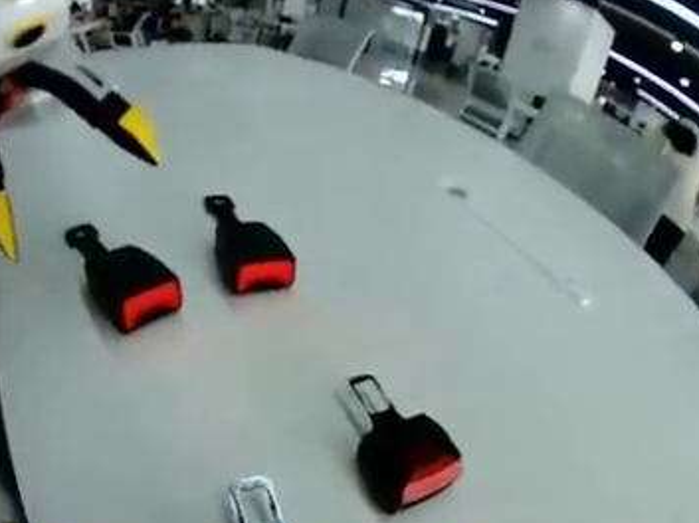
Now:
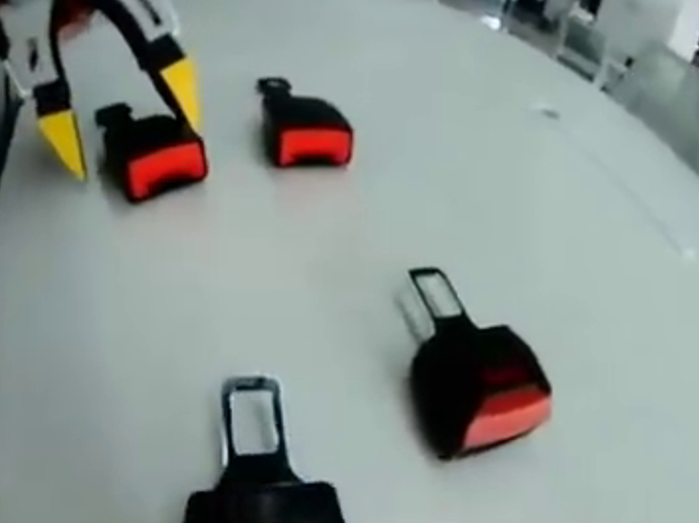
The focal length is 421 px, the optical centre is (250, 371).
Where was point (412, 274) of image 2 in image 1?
[351, 382]
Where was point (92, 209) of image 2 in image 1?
[85, 335]
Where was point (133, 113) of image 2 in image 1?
[102, 239]
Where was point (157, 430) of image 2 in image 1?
[180, 522]
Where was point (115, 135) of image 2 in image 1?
[95, 267]
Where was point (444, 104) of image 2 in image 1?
[365, 203]
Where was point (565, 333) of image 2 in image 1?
[474, 404]
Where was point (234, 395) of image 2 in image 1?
[239, 495]
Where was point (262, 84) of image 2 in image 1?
[209, 201]
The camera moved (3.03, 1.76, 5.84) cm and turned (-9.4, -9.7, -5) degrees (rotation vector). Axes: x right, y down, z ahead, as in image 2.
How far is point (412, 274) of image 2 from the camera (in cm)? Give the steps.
Match in image 1: (351, 382)
Lens distortion: too large to triangulate
Depth by eye ≈ 18.5 cm
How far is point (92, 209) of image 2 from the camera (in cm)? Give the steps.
Match in image 1: (85, 335)
Lens distortion: too large to triangulate
Depth by eye ≈ 22.1 cm
